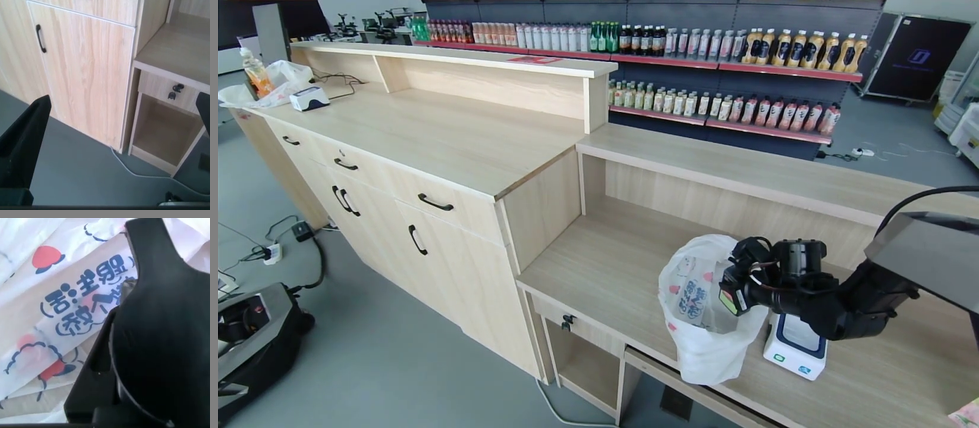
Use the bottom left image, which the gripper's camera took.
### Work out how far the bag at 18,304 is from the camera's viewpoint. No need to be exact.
8 inches

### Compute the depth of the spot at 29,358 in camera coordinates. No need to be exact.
8 inches

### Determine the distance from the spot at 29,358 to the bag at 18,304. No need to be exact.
2 inches

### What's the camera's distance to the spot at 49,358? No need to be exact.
8 inches

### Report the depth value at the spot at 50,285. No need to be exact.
8 inches

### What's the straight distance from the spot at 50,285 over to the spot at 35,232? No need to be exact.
2 inches

